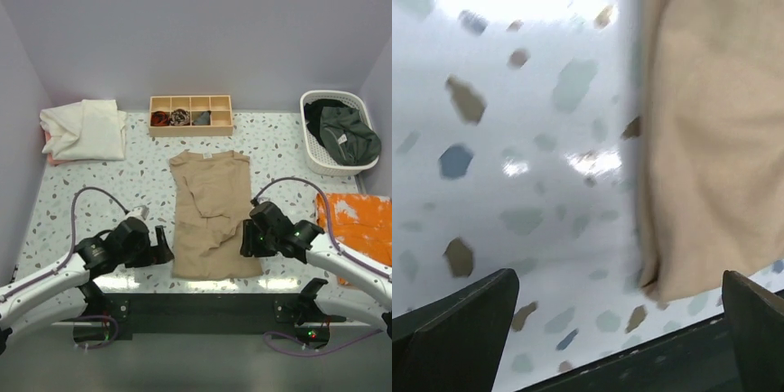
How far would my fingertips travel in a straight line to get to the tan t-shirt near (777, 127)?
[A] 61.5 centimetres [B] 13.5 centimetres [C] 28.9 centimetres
B

